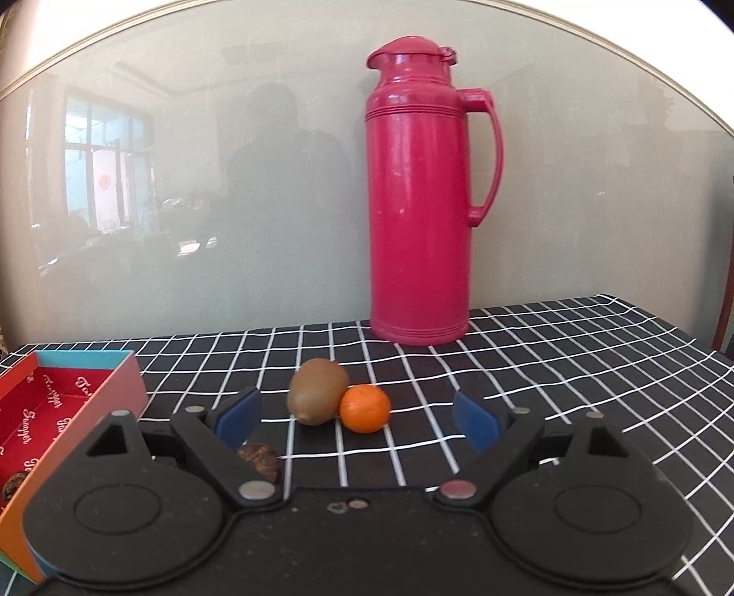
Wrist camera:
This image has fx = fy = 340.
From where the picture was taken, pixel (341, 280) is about 49.5 cm away.
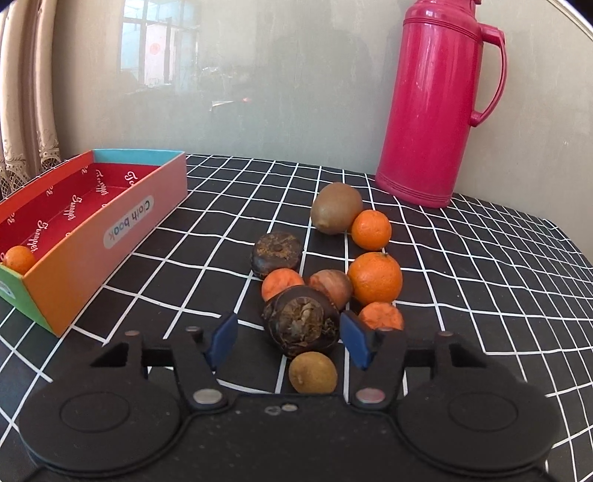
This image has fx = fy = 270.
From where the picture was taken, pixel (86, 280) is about 16.5 cm away.
